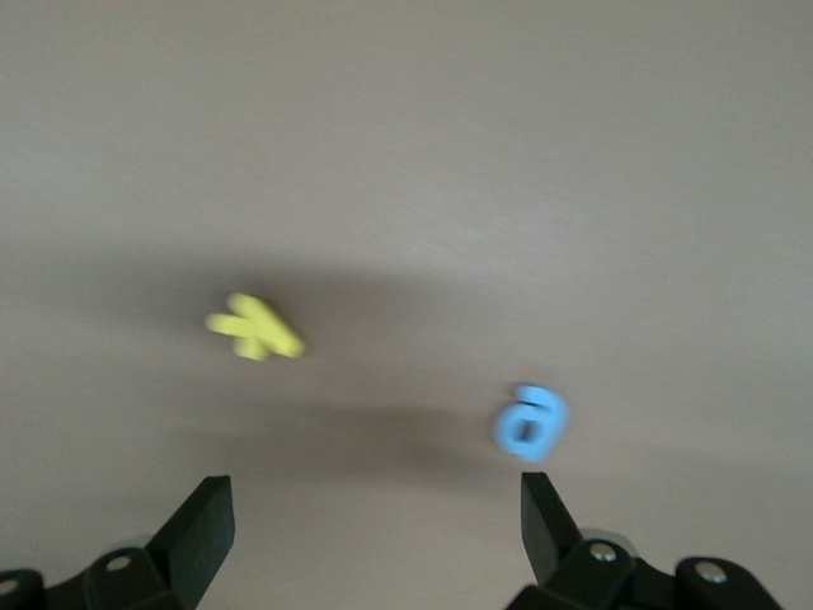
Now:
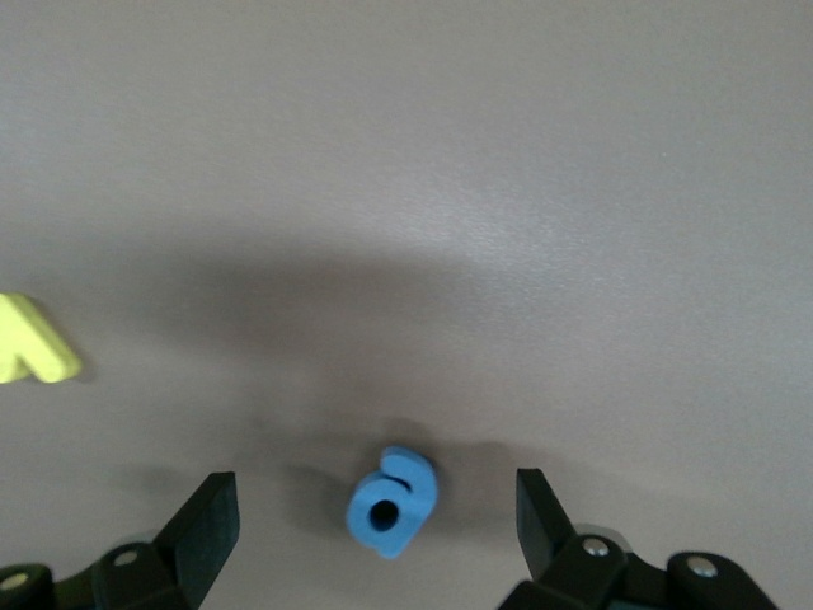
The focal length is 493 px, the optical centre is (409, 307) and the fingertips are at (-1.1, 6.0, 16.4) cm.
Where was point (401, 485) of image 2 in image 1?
[538, 408]
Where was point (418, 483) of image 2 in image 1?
[552, 406]
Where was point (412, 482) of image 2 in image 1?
[547, 405]
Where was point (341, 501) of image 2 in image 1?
[490, 425]
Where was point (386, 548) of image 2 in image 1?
[531, 453]
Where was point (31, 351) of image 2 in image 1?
[275, 337]
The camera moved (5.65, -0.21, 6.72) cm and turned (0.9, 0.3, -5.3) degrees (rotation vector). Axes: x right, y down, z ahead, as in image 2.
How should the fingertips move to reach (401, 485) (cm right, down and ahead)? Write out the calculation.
Same point in image 1: (538, 408)
Lens distortion: small
Without the rotation = (538, 408) rotated by (-0.9, -0.3, 5.3) degrees = (525, 427)
Shift in x = 525 - 401 = 124 px
Pixels from centre = 525 - 409 = 116 px
Depth = (focal length * move right - pixels from centre * move ahead) / shift = (493 * 5.65 - 116 * 6.72) / 124 = (2785.45 - 779.52) / 124 = 2005.93 / 124 = 16.2 cm
Right of the camera = (x - centre x) * depth / focal length = (401 - 409) * 16.2 / 493 = -0.3 cm
Down from the camera = (y - centre y) * depth / focal length = (485 - 307) * 16.2 / 493 = 5.8 cm
From the fingertips = (right, down, depth) - fingertips = (-0.3, 5.8, 16.2) - (-1.1, 6.0, 16.4) = (0.8, -0.2, -0.2) cm
Between the fingers? yes
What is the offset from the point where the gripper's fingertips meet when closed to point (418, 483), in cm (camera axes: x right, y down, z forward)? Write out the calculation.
Same point in image 1: (552, 406)
Lens distortion: small
Without the rotation = (552, 406) rotated by (-0.9, -0.3, 5.3) degrees = (540, 427)
Shift in x = 540 - 418 = 122 px
Pixels from centre = 540 - 409 = 131 px
Depth = (focal length * move right - pixels from centre * move ahead) / shift = (493 * 5.65 - 131 * 6.72) / 122 = (2785.45 - 880.32) / 122 = 1905.13 / 122 = 15.6 cm
Right of the camera = (x - centre x) * depth / focal length = (418 - 409) * 15.6 / 493 = 0.3 cm
Down from the camera = (y - centre y) * depth / focal length = (483 - 307) * 15.6 / 493 = 5.6 cm
From the fingertips = (right, down, depth) - fingertips = (0.3, 5.6, 15.6) - (-1.1, 6.0, 16.4) = (1.4, -0.4, -0.8) cm
Between the fingers? yes
